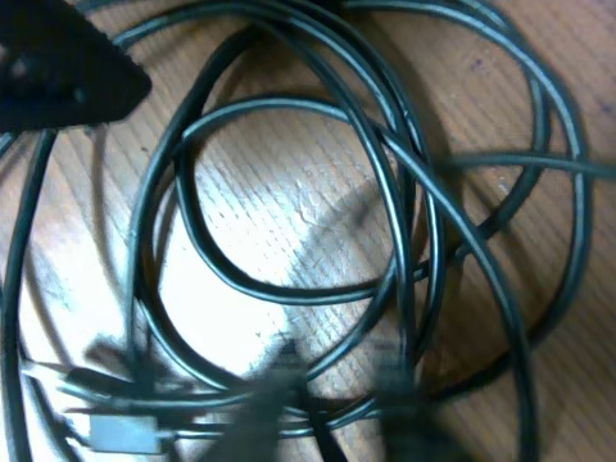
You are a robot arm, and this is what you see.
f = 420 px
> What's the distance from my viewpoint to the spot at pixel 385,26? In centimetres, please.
13.2
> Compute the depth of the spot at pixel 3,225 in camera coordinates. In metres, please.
0.166
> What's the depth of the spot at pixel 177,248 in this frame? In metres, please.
0.148
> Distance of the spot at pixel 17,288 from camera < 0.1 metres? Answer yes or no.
No.
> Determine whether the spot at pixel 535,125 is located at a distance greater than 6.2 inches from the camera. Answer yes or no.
No.
